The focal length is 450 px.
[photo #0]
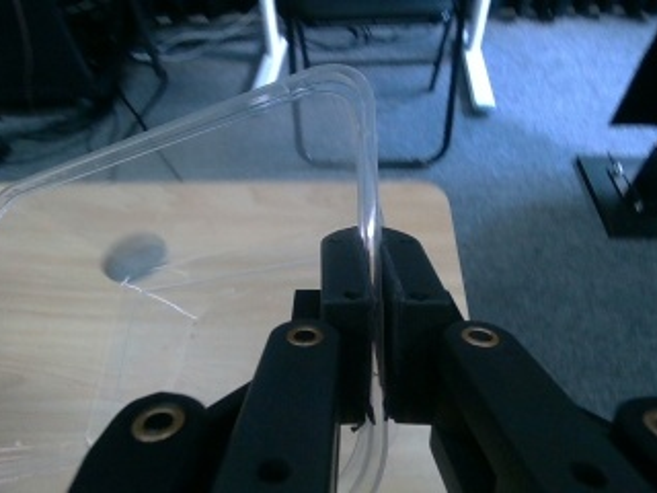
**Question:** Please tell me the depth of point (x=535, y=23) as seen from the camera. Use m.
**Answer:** Roughly 1.83 metres from the viewpoint.

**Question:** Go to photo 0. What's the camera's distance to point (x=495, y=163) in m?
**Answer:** 1.30 metres or so.

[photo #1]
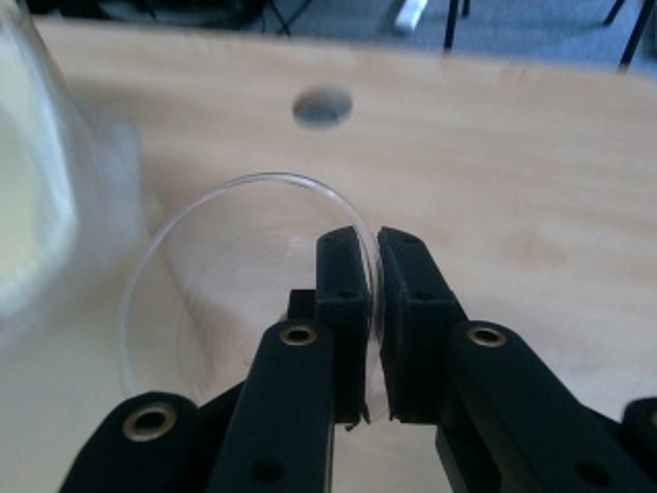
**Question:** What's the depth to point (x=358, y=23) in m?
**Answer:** Its depth is about 1.53 metres.

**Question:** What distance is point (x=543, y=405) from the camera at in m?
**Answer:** I'd estimate 0.06 metres.

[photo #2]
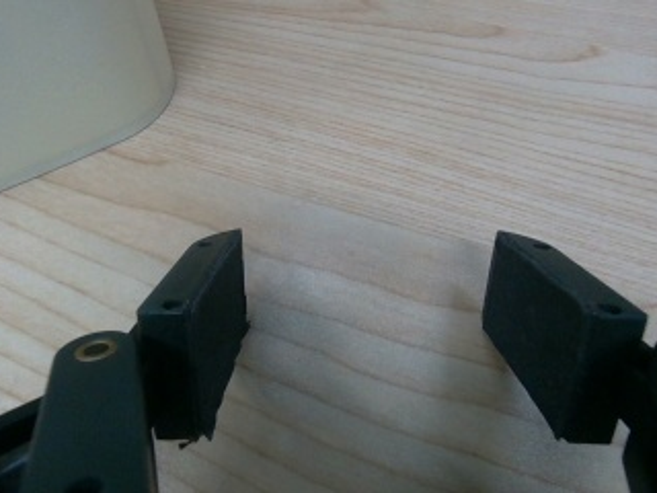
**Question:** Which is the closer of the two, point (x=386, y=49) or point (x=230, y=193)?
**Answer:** That's point (x=230, y=193).

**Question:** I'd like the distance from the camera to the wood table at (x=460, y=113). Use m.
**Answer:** Approximately 0.14 metres.

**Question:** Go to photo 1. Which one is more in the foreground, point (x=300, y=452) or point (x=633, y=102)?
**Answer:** Point (x=300, y=452), by the look of it.

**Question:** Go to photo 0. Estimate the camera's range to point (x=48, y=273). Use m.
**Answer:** Around 0.34 metres.

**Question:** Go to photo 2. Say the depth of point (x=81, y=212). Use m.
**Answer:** It's roughly 0.12 metres from the lens.

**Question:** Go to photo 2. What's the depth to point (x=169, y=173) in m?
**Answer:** It's about 0.13 metres away.

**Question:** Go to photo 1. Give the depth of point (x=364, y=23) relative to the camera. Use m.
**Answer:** Estimated at 1.53 metres.

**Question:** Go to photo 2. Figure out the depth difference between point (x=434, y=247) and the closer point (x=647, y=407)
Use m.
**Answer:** 0.06 metres more distance.

